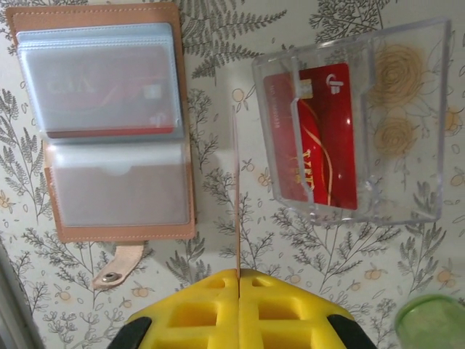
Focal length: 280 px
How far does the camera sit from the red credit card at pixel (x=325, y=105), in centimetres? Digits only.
15.8
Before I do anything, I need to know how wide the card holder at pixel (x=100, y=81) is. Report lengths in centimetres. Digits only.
6.6
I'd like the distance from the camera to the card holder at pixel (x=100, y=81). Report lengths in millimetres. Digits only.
176
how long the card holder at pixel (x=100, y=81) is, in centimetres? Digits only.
9.6
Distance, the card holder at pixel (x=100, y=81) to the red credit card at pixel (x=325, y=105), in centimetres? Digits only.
13.7
